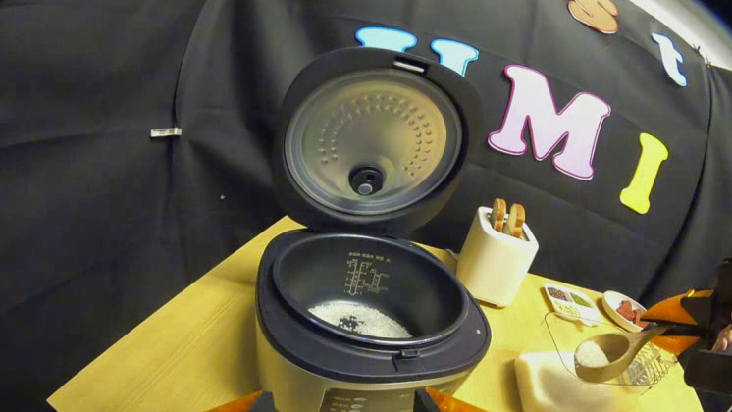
What is the distance between the camera and the white rice container at [560, 390]? 283 millimeters
Has the little rice at [361, 319] got more than 220 millimeters of space between it and the camera? yes
What's the range from the camera to the point at [120, 163]? 645 millimeters
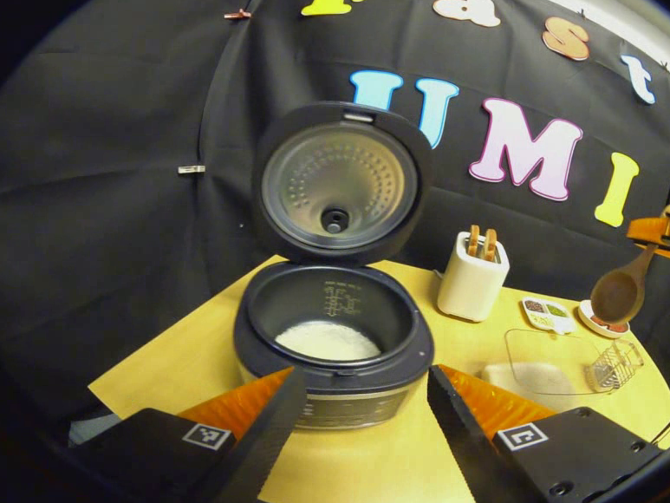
What is the distance between the camera and the white toaster at [471, 279]? 520 millimeters
Has the rice cooker at [333, 362] got more than 100 millimeters of space between it and the camera? yes
What's the range from the camera to the point at [295, 123]? 281 millimeters
